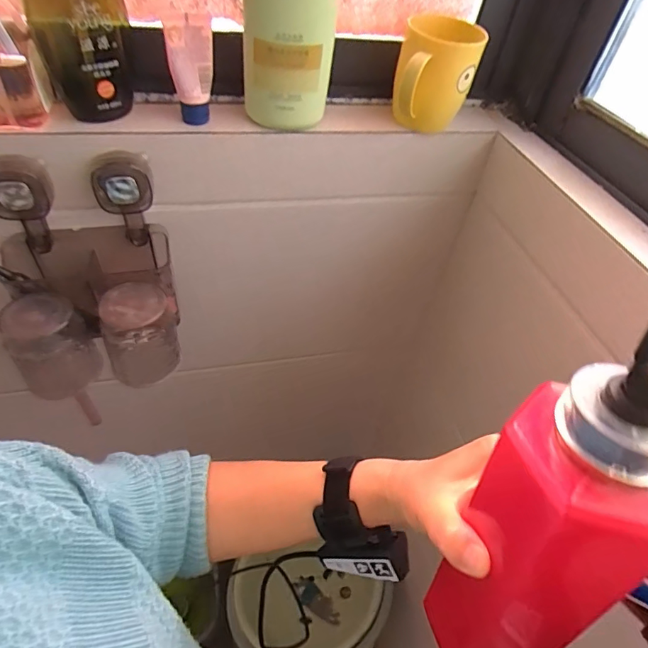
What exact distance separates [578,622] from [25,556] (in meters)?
0.277

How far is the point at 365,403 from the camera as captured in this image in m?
0.808

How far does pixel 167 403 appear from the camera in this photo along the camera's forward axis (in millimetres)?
730

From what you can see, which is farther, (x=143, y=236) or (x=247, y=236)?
(x=247, y=236)

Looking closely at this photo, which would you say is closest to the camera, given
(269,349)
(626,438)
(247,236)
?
(626,438)

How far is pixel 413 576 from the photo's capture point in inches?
47.95

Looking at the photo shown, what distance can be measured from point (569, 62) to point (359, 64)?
0.236 m

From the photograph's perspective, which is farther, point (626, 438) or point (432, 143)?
point (432, 143)

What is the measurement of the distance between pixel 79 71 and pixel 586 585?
0.527m

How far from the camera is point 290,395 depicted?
78.5 centimetres

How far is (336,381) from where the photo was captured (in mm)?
793

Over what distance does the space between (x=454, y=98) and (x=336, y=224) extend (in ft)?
0.657

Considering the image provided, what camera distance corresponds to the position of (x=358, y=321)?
74.3 centimetres

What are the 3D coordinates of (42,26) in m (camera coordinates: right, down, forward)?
(-0.262, -0.278, 0.422)

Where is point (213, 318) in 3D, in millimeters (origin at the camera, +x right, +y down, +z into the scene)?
(-164, -8, 675)

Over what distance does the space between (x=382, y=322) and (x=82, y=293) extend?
44.4 cm

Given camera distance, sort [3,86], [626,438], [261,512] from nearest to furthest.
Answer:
[626,438], [261,512], [3,86]

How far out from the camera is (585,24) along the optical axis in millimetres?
483

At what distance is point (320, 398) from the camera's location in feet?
2.625

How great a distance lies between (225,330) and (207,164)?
0.909 ft

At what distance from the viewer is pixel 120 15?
1.442ft

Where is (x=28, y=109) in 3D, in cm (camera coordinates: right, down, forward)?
(-28.6, -20.8, 43.8)
